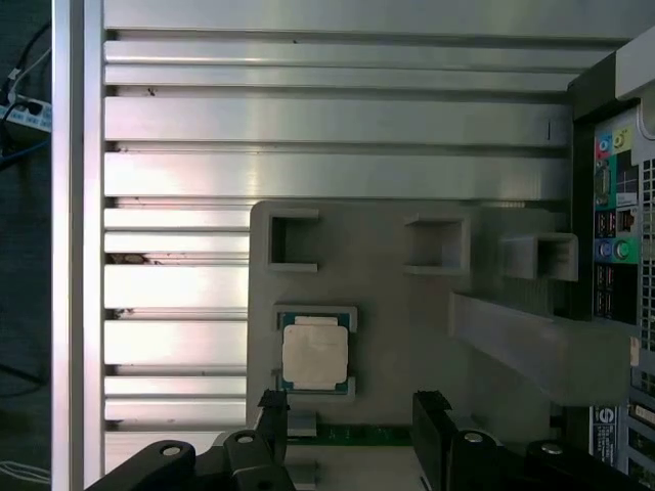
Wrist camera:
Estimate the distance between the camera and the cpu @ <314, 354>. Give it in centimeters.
26.8 cm.
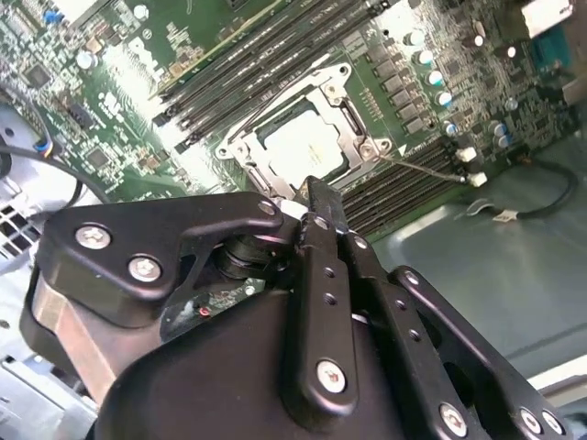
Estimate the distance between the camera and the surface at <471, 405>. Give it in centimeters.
9.1 cm.
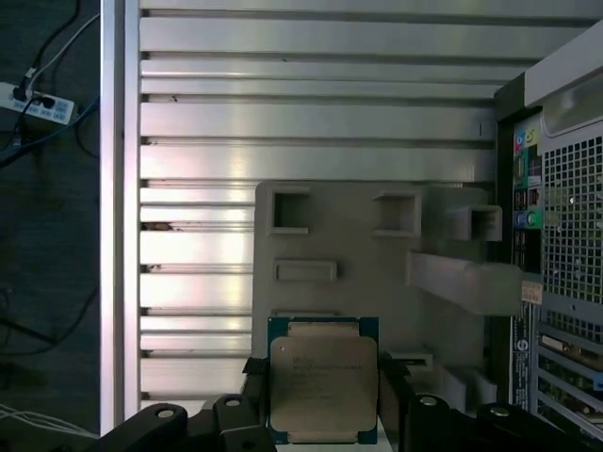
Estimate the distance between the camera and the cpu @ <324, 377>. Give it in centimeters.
14.2 cm.
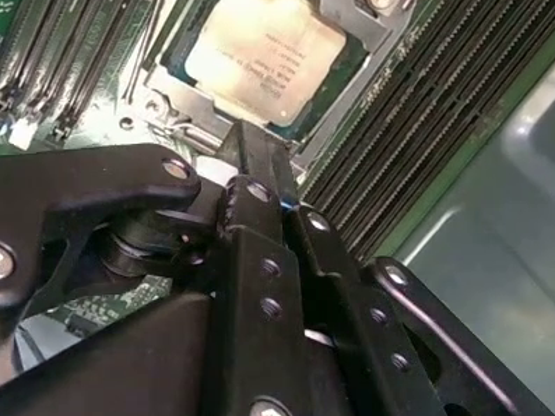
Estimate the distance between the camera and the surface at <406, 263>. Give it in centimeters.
23.0 cm.
